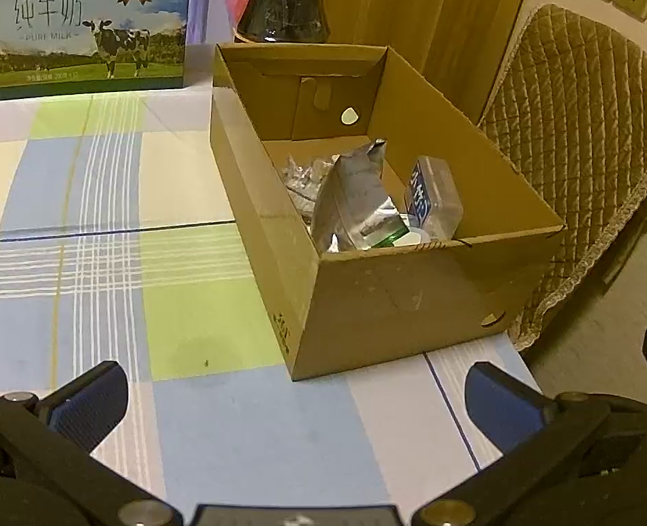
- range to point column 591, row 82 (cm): 76.2
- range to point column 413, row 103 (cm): 55.1
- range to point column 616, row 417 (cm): 8.6
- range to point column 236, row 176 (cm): 47.3
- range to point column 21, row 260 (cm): 41.4
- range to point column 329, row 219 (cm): 40.6
